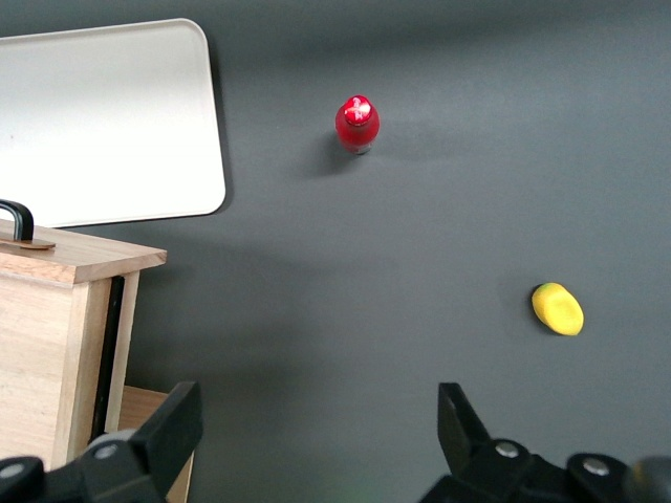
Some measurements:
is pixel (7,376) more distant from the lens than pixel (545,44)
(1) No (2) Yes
(1) No
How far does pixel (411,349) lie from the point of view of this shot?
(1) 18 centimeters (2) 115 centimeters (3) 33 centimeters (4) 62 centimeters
(4) 62 centimeters
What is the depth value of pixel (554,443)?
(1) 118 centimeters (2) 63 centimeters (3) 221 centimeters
(2) 63 centimeters
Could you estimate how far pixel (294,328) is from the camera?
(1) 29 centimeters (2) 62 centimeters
(2) 62 centimeters
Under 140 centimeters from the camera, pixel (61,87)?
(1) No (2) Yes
(2) Yes
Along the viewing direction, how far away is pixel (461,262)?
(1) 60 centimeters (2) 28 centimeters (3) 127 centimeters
(1) 60 centimeters
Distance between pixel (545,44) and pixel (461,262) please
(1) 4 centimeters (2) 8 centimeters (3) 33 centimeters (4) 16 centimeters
(3) 33 centimeters
